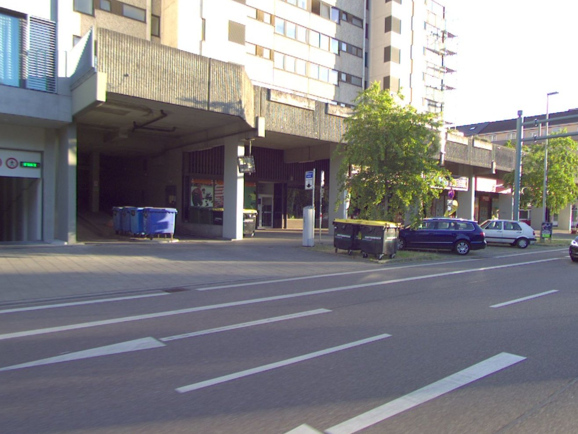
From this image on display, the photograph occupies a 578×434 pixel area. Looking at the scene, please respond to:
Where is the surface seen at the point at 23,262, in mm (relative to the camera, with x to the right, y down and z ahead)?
(-7054, 1171, 11535)

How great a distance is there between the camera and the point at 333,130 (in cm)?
2192

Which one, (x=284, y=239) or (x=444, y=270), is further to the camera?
(x=284, y=239)

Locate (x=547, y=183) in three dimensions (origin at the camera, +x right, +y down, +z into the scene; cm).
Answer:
(1536, -191, 2616)

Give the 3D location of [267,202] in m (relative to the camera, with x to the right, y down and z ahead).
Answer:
(-1.50, -1.01, 30.41)

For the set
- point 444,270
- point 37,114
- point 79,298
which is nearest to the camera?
point 79,298

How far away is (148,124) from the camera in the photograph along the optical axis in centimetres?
2117

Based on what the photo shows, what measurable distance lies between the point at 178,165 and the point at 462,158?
18821 mm

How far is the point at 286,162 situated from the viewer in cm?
2913

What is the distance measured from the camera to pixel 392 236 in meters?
15.4

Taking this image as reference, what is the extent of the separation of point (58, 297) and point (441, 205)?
38169 millimetres

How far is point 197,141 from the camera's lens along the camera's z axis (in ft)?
74.9

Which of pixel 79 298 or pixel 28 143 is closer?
pixel 79 298

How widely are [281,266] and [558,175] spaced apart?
2214 cm

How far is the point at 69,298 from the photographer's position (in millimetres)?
8263

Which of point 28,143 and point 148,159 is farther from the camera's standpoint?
point 148,159

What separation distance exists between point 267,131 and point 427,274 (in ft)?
43.2

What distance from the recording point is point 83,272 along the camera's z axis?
35.3 ft

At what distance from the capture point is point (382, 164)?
17.0 m

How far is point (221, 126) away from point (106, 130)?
663 centimetres

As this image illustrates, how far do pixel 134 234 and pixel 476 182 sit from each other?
26.3 m

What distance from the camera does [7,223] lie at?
25.3 metres

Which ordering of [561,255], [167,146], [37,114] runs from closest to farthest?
[37,114] < [561,255] < [167,146]
